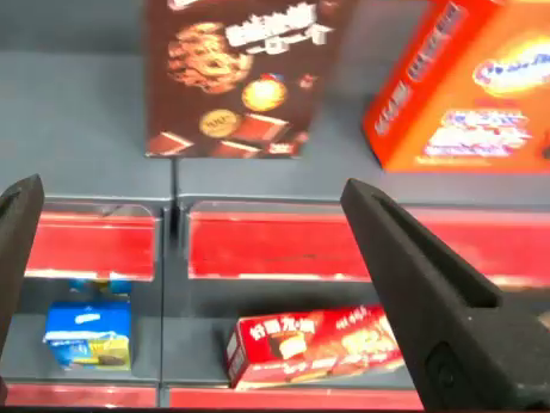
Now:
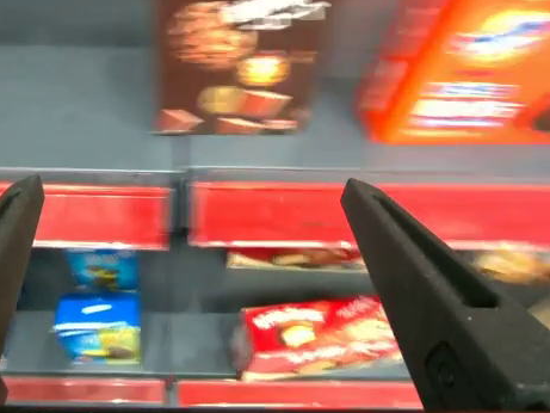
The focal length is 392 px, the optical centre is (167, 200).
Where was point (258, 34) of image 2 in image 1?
[255, 58]
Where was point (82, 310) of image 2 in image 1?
[72, 319]
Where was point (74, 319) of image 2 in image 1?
[64, 328]
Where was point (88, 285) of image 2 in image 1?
[80, 290]
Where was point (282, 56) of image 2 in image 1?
[280, 81]
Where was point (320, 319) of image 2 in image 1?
[315, 330]
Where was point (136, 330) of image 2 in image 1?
[125, 339]
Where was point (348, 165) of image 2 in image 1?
hidden
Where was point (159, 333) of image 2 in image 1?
[151, 339]
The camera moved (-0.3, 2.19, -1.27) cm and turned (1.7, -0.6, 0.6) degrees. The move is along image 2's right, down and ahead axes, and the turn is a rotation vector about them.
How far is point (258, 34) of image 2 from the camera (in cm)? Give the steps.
Same point in image 1: (255, 58)
Lens distortion: small
Corrected for the turn = (255, 58) rotated by (-1.7, 0.6, -0.6) degrees = (257, 70)
Shift in y = 70 − 34 = 36 px
Pixels from centre = 70 − 200 = -130 px
Depth = (focal length × move down − pixels from centre × move ahead) / shift = (392 × 2.19 − (-130) × (-1.27)) / 36 = (858.48 − 165.1) / 36 = 693.38 / 36 = 19.3 cm
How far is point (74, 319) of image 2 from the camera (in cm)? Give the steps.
Same point in image 1: (64, 328)
Lens distortion: small
Corrected for the turn = (64, 328) rotated by (-1.7, 0.6, -0.6) degrees = (69, 342)
Shift in y = 342 − 319 = 23 px
Pixels from centre = 342 − 200 = 142 px
Depth = (focal length × move down − pixels from centre × move ahead) / shift = (392 × 2.19 − 142 × (-1.27)) / 23 = (858.48 − (-180.34)) / 23 = 1038.82 / 23 = 45.2 cm
